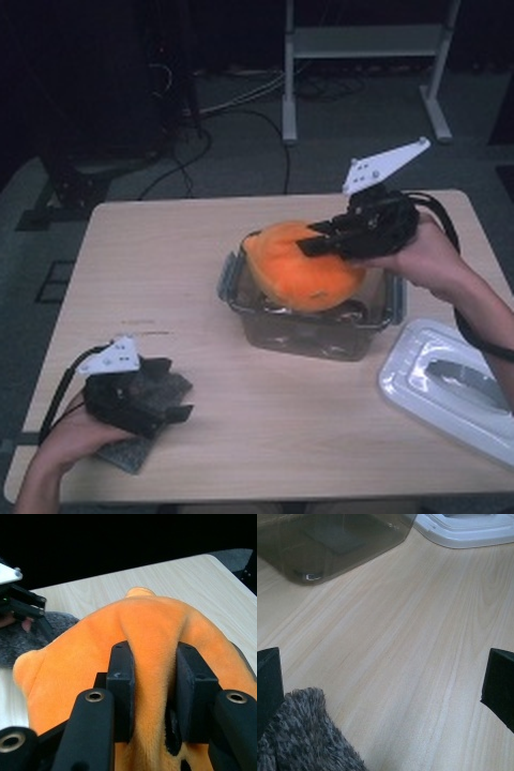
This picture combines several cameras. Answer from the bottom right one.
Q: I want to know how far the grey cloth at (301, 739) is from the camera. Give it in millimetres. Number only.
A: 108
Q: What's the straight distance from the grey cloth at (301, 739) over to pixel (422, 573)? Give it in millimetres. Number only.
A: 233
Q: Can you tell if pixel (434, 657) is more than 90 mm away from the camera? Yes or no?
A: yes
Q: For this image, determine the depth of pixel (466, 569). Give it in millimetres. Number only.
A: 312
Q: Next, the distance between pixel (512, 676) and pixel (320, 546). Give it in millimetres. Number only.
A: 178
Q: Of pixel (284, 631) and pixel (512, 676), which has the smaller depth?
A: pixel (512, 676)
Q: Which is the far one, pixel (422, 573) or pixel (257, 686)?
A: pixel (422, 573)
